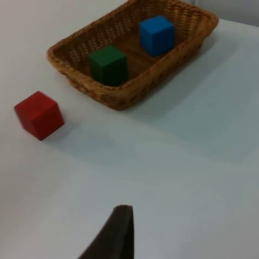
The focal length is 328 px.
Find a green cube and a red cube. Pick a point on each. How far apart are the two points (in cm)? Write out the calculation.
Green cube: pixel (108, 64), depth: about 54.8 cm
Red cube: pixel (39, 114), depth: about 50.0 cm
Difference in the image plane: about 13.2 cm
Depth difference = 54.8 - 50.0 = 4.8 cm
Total distance = sqrt(difference in the image plane^2 + depth difference^2) = sqrt(13.2^2 + 4.8^2) = 14.0 cm
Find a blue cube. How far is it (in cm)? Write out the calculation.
Position in the image: (157, 35)
Opposite edges: (157, 16), (157, 55)
Span in pixels = 55 - 16 = 39 px
Physical span: about 7.5 cm
Depth = focal length * physical span / span in pixels = 328 * 7.5 / 39 = 63.1 cm
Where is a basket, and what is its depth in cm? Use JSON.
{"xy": [121, 97], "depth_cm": 50.3}
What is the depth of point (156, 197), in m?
0.447
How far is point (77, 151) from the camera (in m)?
0.509
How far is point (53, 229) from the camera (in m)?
0.425
